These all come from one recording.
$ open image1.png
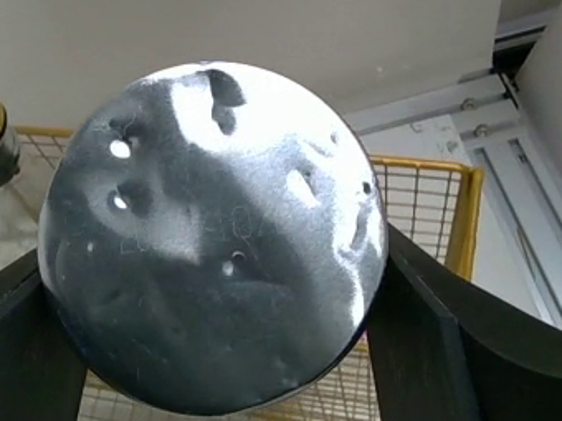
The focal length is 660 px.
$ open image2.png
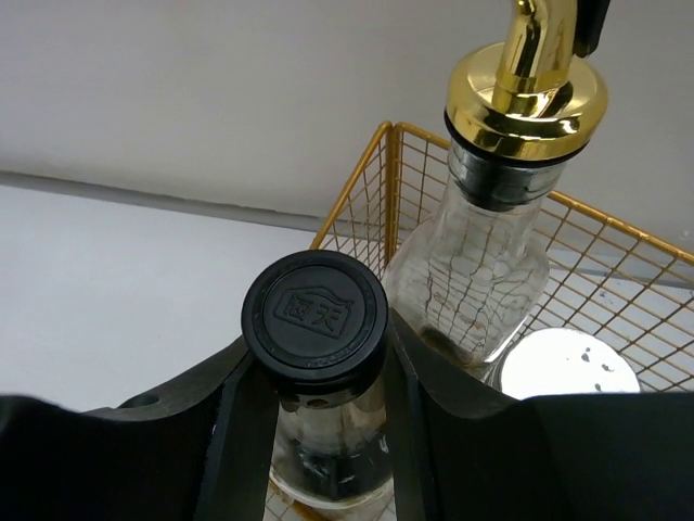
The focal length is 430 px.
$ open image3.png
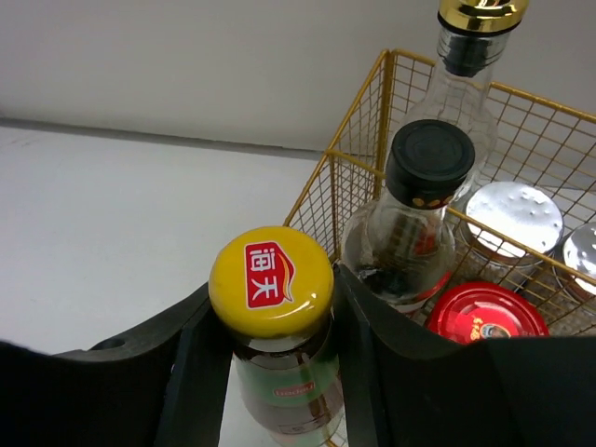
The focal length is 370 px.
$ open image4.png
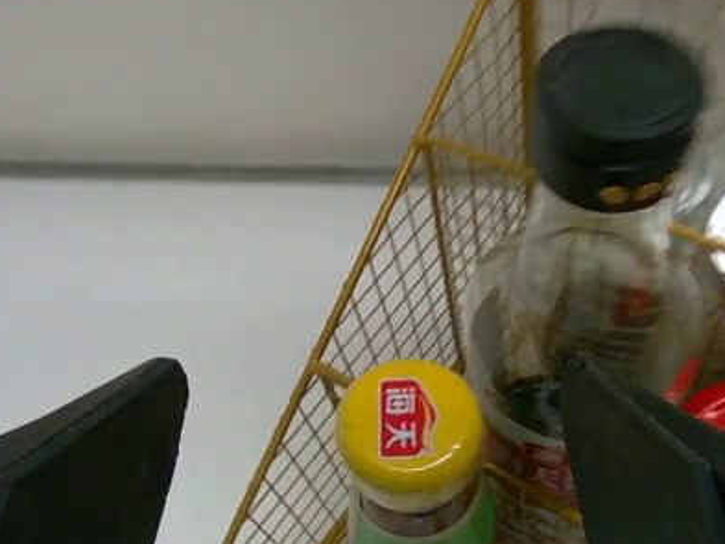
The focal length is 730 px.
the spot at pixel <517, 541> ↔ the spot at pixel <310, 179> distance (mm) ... 328
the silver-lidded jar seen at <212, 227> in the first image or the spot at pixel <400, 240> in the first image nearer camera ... silver-lidded jar seen at <212, 227> in the first image
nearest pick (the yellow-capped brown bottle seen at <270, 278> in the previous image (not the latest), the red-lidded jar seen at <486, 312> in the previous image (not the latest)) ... yellow-capped brown bottle
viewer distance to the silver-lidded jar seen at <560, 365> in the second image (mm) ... 184
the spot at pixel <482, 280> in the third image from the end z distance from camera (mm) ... 147
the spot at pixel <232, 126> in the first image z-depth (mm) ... 105
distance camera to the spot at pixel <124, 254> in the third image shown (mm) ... 475
